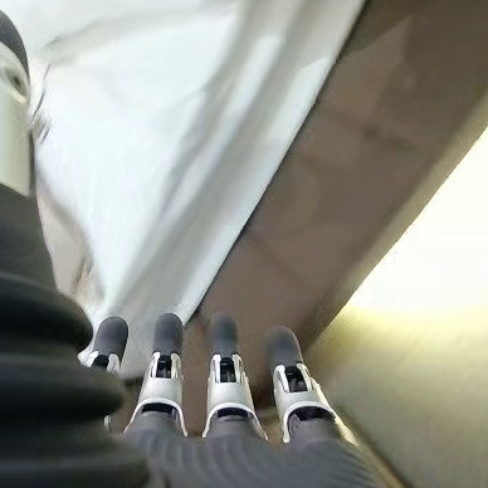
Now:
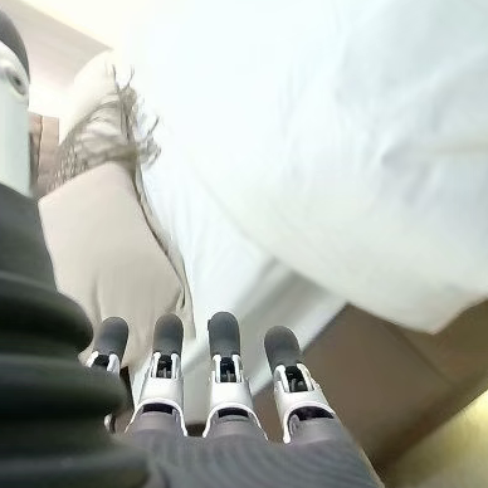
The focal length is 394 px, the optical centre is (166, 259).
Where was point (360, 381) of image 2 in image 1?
[252, 309]
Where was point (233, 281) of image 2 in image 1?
[127, 238]
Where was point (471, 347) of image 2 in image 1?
[331, 259]
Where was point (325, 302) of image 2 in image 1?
[215, 244]
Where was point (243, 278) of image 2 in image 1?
[135, 234]
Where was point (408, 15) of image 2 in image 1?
out of view
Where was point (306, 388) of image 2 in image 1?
on the gripper
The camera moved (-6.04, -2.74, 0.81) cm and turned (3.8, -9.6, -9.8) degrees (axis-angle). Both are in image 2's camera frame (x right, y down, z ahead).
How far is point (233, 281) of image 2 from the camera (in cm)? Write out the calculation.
Same point in image 1: (127, 238)
Lens distortion: small
Without the rotation = (127, 238) rotated by (-3.8, 9.6, 9.8) degrees = (195, 263)
Shift in x = 195 − 233 = -38 px
Pixels from centre = 195 − 166 = 29 px
Depth = (focal length × move right − pixels from centre × move ahead) ÷ shift = (394 × (-6.04) − 29 × 0.81) ÷ (-38) = (-2379.76 − 23.49) ÷ (-38) = -2403.25 ÷ (-38) = 63.2 cm
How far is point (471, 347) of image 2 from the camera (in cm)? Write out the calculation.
Same point in image 1: (331, 259)
Lens distortion: too large to triangulate
Depth by eye ≈ 48.8 cm
